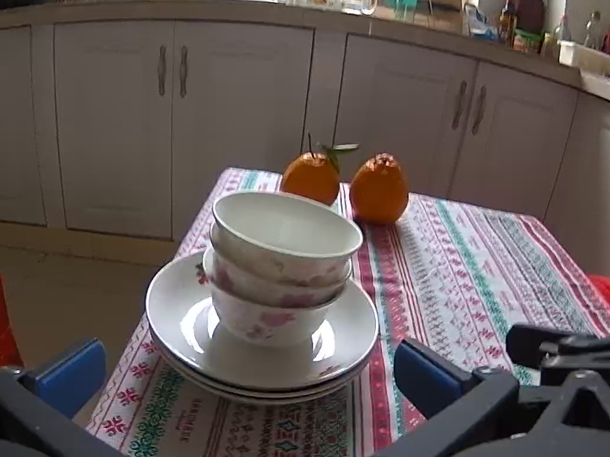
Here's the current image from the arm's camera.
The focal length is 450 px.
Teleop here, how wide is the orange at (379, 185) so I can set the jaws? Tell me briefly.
7.8 cm or so.
